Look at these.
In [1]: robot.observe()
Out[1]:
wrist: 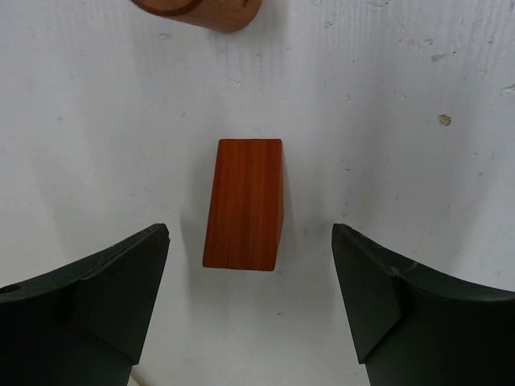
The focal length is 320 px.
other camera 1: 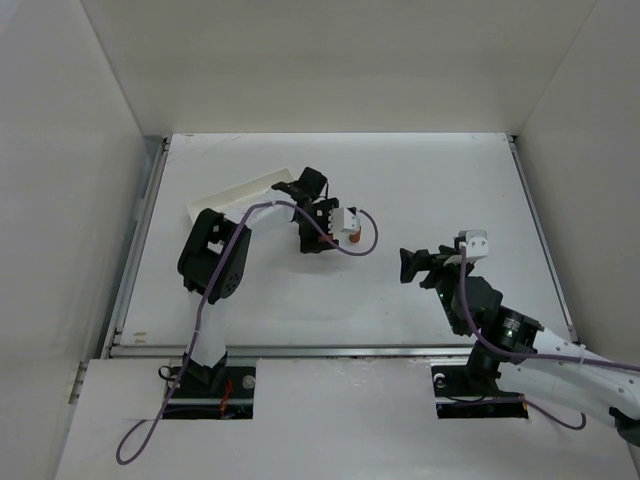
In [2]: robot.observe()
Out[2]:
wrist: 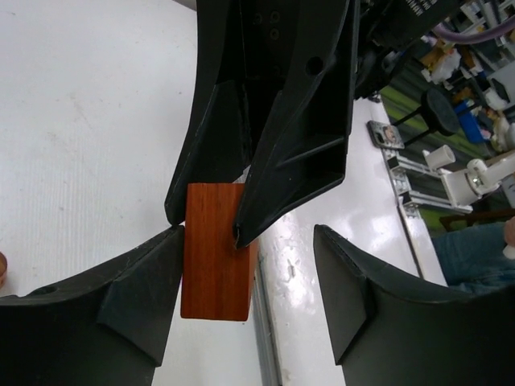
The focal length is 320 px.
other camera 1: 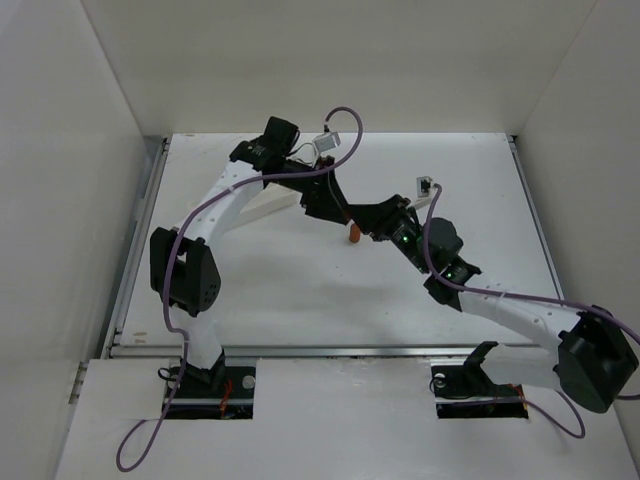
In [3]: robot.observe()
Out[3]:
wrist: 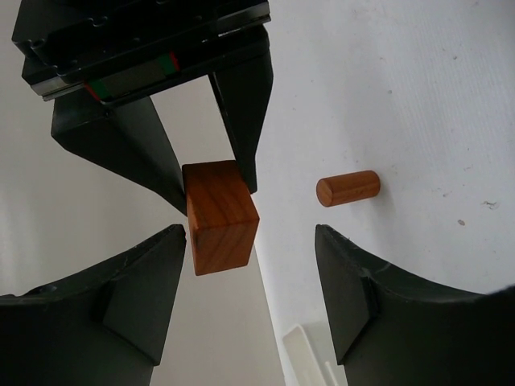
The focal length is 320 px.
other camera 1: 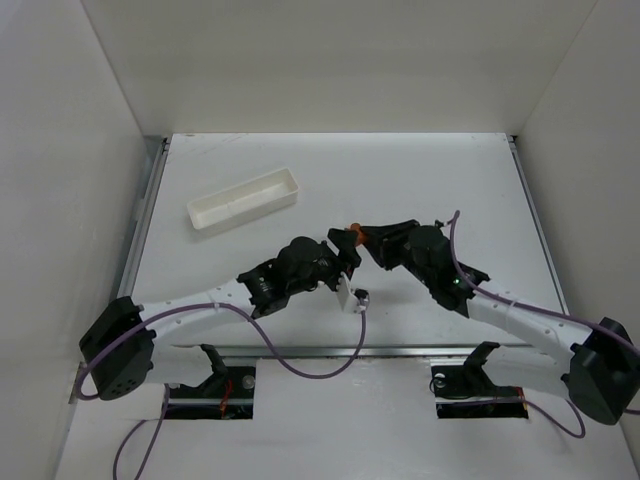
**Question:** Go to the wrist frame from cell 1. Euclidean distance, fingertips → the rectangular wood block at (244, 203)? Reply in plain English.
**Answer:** The rectangular wood block at (244, 203) is 0.9 inches away.

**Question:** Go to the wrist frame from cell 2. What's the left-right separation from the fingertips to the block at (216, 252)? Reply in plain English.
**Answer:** Best guess: 0.5 inches left.

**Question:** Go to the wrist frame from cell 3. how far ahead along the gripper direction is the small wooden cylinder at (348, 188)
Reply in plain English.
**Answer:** Close to 4.5 inches.

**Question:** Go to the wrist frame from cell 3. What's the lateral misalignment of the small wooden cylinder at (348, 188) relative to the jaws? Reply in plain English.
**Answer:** Probably 3.6 inches right.

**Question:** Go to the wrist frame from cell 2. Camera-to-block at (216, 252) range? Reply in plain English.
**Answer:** That's 5.3 inches.

